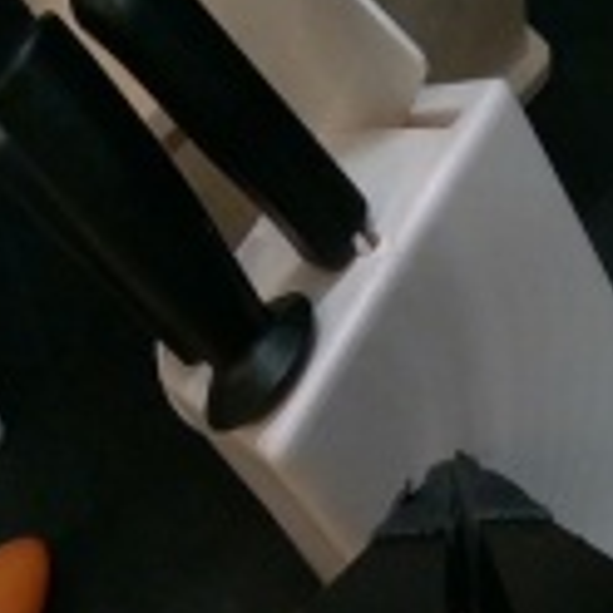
Say the depth of the surface at (486, 2).
Answer: approx. 24.1 cm
Which has more distance from the camera: the surface at (511, 155) or the surface at (91, 200)?
Answer: the surface at (511, 155)
Give the depth of the surface at (610, 531) relative to the camera.
Answer: approx. 16.2 cm
Which has more distance from the camera: the surface at (32, 516) or the surface at (452, 2)?
Answer: the surface at (32, 516)
From the camera, how far is the surface at (155, 457)?
Answer: approx. 28.1 cm
